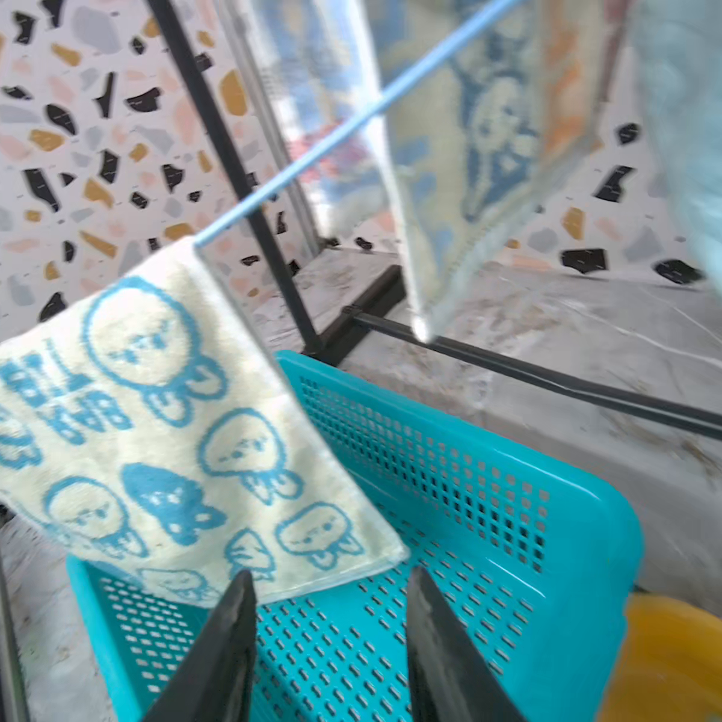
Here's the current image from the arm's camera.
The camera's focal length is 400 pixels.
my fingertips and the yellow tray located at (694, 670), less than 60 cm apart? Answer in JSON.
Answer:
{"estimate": true}
